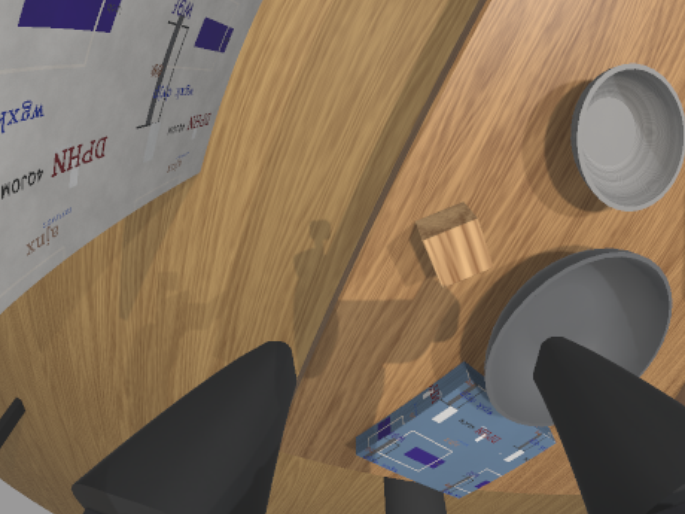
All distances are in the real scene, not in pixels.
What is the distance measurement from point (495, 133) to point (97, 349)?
4.921 ft

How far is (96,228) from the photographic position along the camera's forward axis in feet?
1.580

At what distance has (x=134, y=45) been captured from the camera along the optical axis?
1.242 ft

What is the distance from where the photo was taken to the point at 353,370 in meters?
0.260

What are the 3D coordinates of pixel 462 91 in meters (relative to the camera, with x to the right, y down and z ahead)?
(0.062, -0.090, 0.175)

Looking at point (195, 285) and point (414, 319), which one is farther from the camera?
point (195, 285)

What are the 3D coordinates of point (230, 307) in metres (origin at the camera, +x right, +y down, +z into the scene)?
(-0.336, 0.146, 1.044)

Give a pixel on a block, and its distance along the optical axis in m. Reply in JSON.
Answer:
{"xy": [454, 243], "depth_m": 0.180}

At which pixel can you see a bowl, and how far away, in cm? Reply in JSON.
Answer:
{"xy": [581, 312], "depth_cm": 22.4}

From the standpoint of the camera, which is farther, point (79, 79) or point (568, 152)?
point (79, 79)

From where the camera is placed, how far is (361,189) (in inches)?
34.40

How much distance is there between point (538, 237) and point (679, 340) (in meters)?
0.221

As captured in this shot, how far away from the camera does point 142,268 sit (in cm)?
100.6

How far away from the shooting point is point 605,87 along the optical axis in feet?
0.504

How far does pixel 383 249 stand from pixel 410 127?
2.190 feet

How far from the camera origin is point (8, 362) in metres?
1.307

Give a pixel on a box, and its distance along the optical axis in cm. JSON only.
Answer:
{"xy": [451, 437], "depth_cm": 26.1}

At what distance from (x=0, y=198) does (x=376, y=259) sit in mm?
382

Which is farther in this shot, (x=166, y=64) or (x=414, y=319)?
(x=166, y=64)

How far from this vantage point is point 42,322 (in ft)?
3.767
